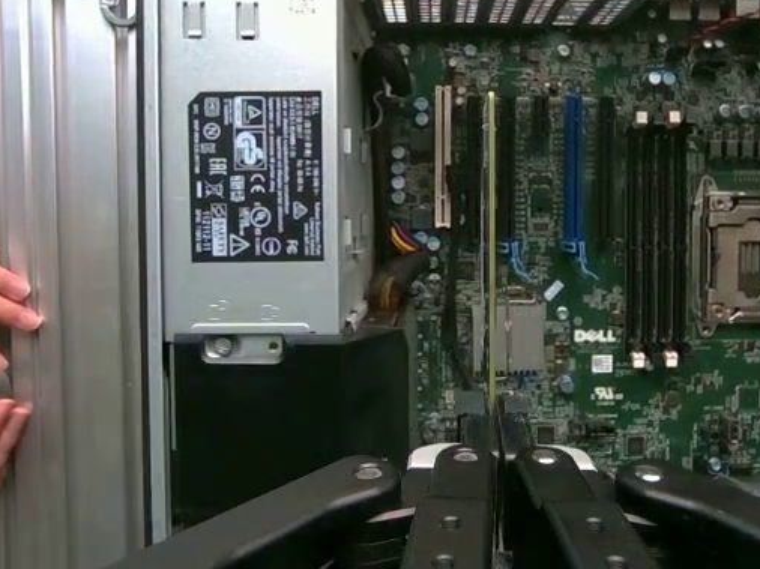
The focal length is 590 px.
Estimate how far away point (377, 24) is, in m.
0.355
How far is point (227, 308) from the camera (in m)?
0.225
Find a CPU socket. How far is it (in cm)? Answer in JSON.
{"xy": [748, 234], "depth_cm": 37.5}
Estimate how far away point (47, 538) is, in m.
0.393
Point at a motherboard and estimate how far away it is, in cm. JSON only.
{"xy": [682, 239], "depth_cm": 37.4}
